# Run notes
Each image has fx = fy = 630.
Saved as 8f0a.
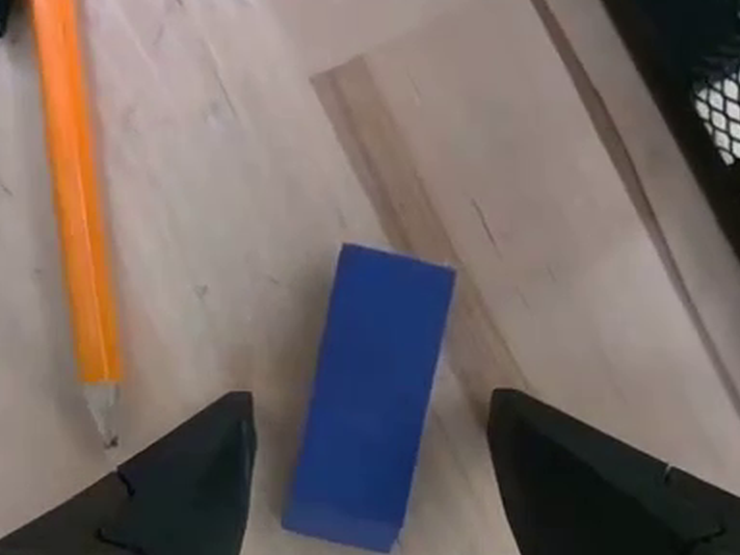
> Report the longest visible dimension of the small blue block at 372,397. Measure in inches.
2 in.
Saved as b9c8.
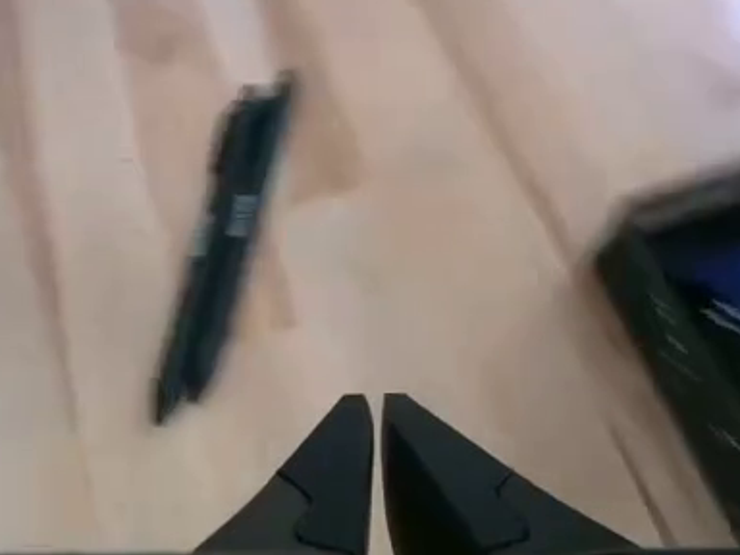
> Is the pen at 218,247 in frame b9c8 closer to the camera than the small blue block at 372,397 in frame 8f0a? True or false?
False.
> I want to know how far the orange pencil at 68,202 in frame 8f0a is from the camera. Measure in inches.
4 in.
